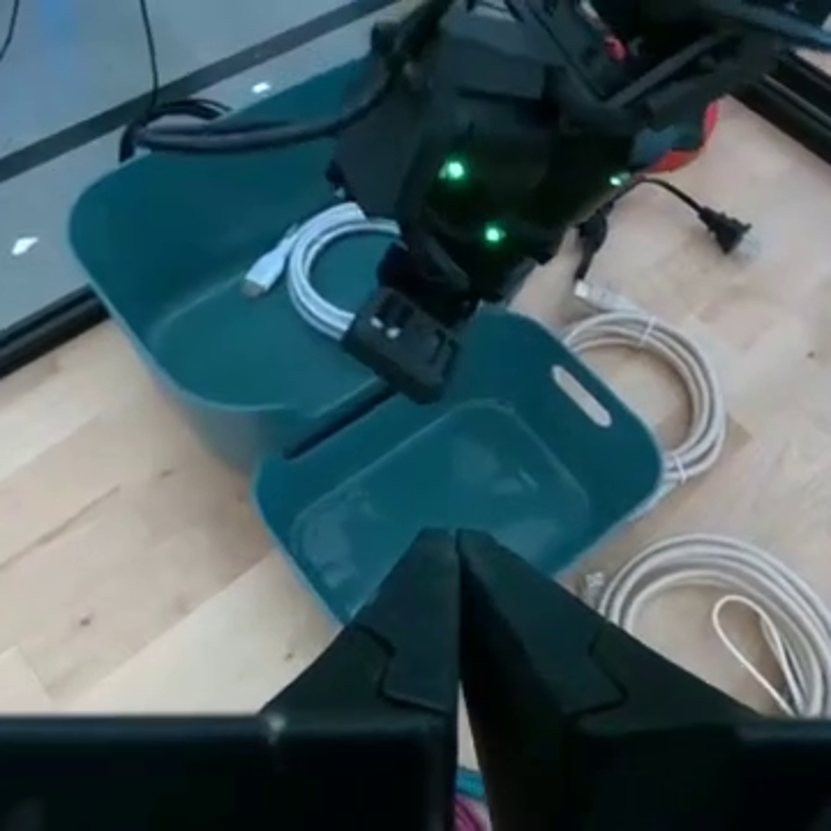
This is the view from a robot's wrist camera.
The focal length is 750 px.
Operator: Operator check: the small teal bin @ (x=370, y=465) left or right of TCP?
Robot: left
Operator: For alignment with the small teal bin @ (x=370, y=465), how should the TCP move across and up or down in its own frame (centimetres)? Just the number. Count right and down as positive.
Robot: (-1.7, 13.4)
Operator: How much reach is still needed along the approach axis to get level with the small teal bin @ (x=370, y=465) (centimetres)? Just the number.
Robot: 34.5
